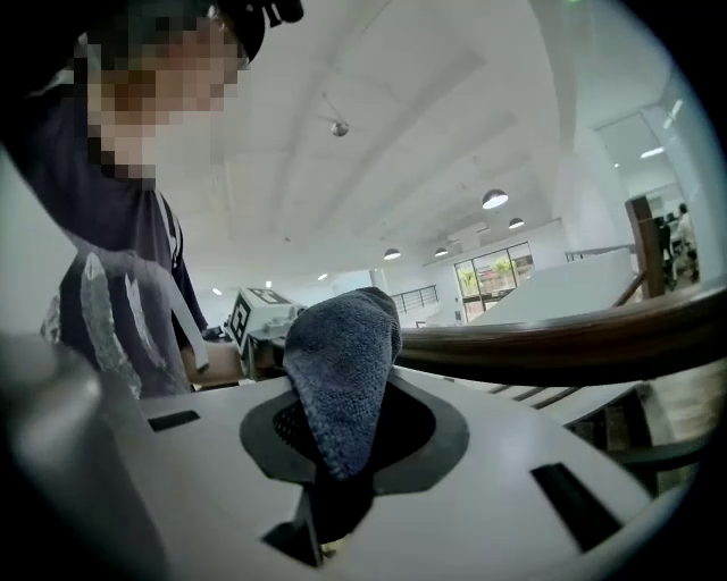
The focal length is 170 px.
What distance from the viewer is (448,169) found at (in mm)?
3007

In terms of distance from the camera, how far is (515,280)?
197.56 inches

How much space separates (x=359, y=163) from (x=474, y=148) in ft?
7.508

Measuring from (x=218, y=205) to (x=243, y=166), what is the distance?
4.146ft

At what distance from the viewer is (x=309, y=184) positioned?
3.069 metres

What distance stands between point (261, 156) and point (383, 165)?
7.223ft

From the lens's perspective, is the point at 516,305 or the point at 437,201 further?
the point at 437,201

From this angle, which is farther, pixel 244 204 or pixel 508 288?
pixel 508 288

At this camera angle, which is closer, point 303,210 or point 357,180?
point 357,180

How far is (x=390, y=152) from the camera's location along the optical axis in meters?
2.612

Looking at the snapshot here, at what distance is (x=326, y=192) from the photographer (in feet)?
11.120

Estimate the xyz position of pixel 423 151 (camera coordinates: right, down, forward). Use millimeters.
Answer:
(1138, -2567, 2601)

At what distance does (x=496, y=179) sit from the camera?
3.153 metres

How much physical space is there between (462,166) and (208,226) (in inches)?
239.40

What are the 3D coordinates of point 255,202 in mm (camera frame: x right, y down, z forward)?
(-2318, -1864, 3127)

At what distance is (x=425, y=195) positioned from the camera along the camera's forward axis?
3837 millimetres

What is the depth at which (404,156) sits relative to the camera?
8.843 feet

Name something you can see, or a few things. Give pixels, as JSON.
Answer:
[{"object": "cloth", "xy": [342, 362]}]
